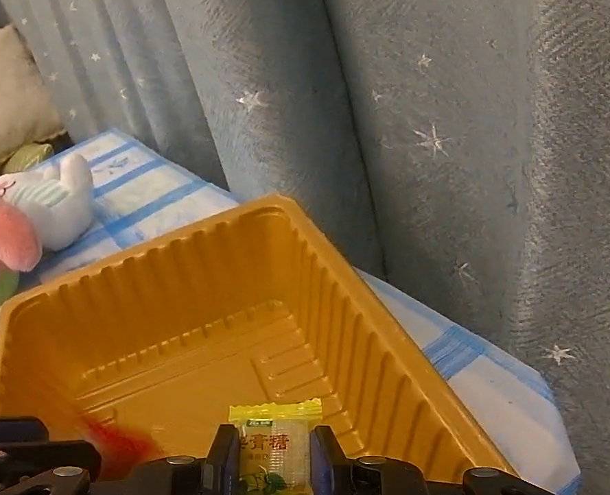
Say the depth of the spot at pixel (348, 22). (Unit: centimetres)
It's 35.5 centimetres away.
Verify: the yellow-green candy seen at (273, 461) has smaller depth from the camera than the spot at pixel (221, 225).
Yes
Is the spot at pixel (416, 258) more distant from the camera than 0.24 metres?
Yes
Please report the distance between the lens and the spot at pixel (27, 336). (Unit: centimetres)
The camera is 29.9 centimetres from the spot at pixel (27, 336).
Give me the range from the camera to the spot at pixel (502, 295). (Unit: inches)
The spot at pixel (502, 295) sits about 14.8 inches away.
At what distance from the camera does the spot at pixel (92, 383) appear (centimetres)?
I'd say 32.0 centimetres.
